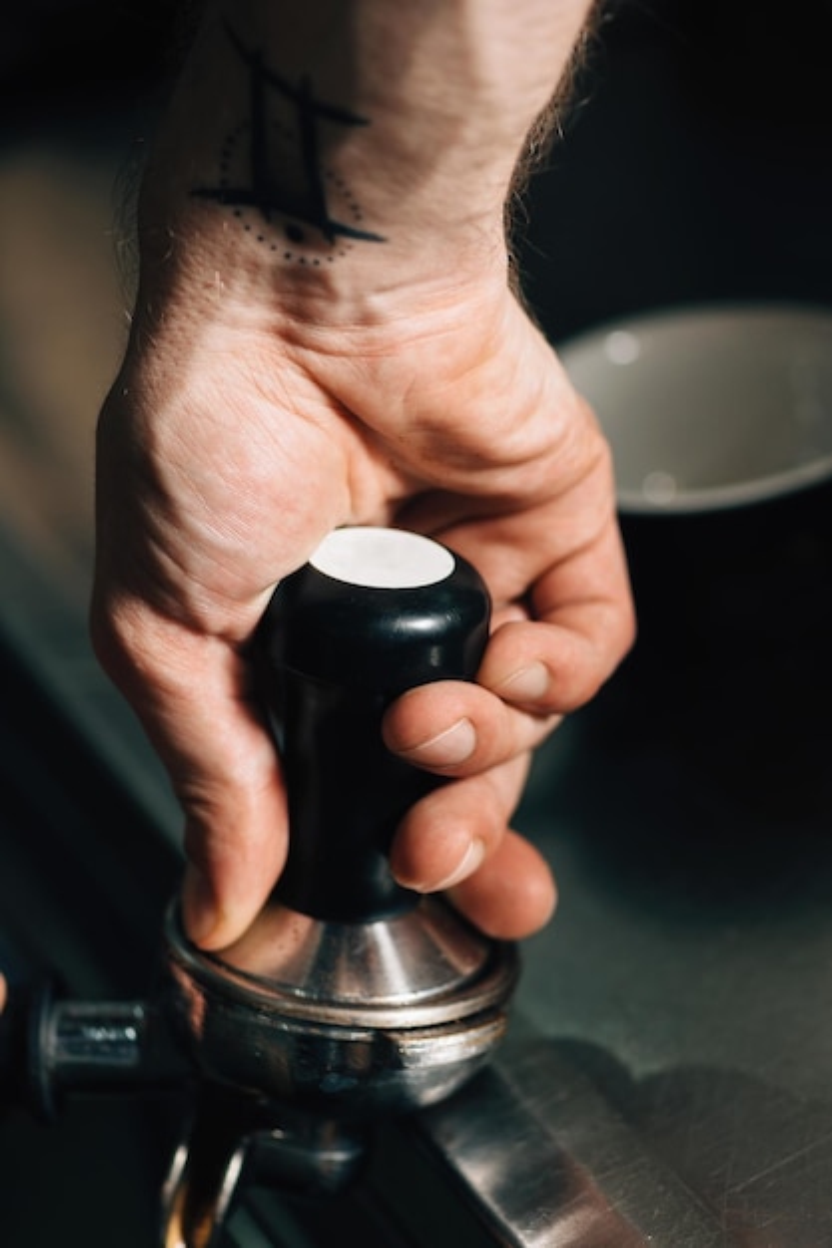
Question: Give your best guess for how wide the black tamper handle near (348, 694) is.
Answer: Roughly 0.036 m

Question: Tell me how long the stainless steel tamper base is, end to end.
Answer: Roughly 0.059 m

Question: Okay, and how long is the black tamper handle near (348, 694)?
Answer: Roughly 0.068 m

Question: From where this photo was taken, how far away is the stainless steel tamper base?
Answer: Roughly 0.419 m

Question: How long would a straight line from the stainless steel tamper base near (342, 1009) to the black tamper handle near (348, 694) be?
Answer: Roughly 0.056 m

